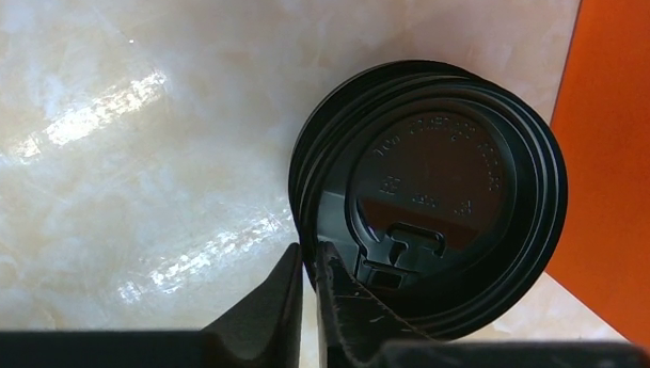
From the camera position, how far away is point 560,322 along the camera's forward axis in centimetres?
26.5

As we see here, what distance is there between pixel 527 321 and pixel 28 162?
0.256m

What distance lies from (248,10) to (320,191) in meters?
0.071

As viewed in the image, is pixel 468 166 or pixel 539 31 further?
pixel 539 31

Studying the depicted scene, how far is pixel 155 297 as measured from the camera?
20.1 cm

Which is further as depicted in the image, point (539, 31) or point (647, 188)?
point (539, 31)

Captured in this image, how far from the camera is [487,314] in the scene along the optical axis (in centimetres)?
17.7

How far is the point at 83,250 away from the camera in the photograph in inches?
7.29

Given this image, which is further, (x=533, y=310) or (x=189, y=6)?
(x=533, y=310)

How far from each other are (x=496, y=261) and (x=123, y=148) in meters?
0.149

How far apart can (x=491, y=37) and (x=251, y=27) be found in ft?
0.320

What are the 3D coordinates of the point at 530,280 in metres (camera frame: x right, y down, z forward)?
(0.077, 0.036, 0.175)

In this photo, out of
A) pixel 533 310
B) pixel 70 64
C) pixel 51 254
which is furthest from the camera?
pixel 533 310

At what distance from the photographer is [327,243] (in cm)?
14.3

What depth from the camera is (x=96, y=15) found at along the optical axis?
0.155 m

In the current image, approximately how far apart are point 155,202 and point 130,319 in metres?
0.058

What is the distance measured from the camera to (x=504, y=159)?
170mm

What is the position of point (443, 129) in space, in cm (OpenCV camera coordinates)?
(4.1, -1.9, 16.1)

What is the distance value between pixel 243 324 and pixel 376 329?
23 millimetres

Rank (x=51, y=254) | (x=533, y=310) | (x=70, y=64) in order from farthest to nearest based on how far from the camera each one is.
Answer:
(x=533, y=310) → (x=51, y=254) → (x=70, y=64)

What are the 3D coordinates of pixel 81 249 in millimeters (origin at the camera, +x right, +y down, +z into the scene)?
(-100, 27, 185)

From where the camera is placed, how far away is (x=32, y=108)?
0.529 ft

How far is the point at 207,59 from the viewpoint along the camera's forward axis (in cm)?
16.9
